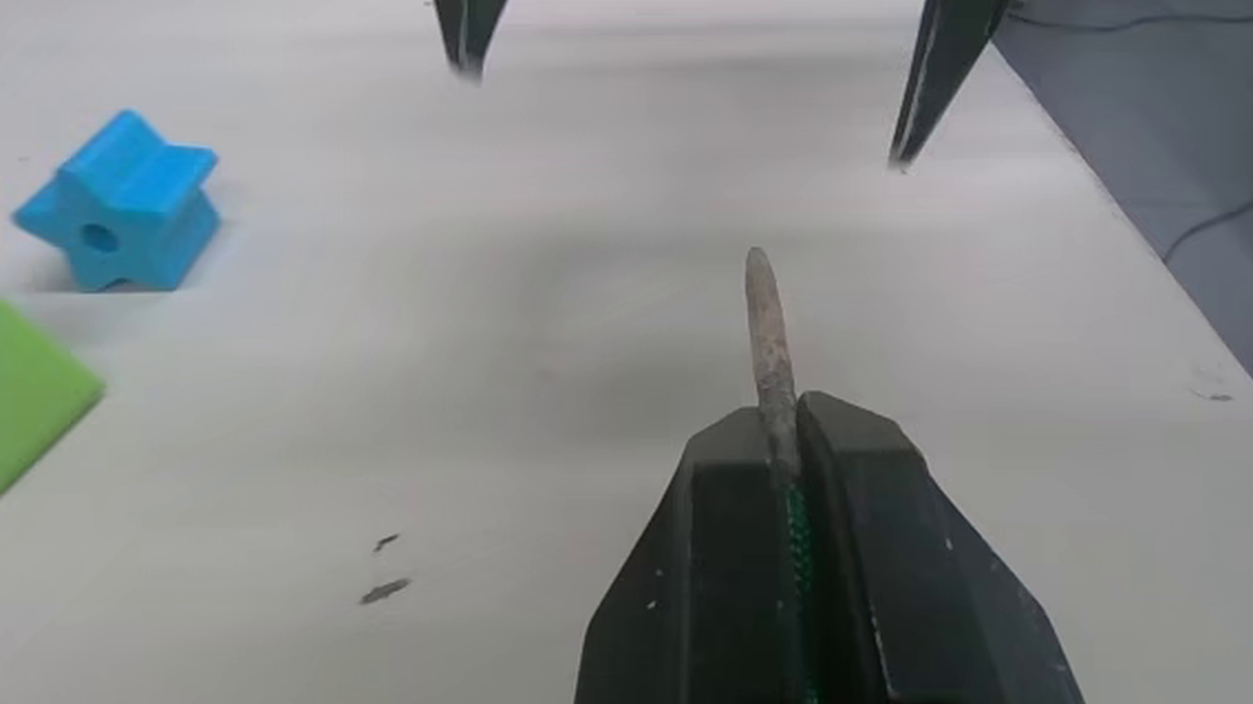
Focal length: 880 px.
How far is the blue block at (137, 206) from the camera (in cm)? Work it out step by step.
Real size ≈ 3.8 cm
Edges: (73, 271), (196, 148)
Size in the image = sqrt((196 - 73)^2 + (271 - 148)^2) = 174 px
Distance = focal length * real size / size in the image = 880 * 3.8 / 174 = 19.2 cm
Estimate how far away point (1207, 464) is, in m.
0.157
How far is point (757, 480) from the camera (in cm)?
7.6
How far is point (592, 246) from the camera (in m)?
0.206
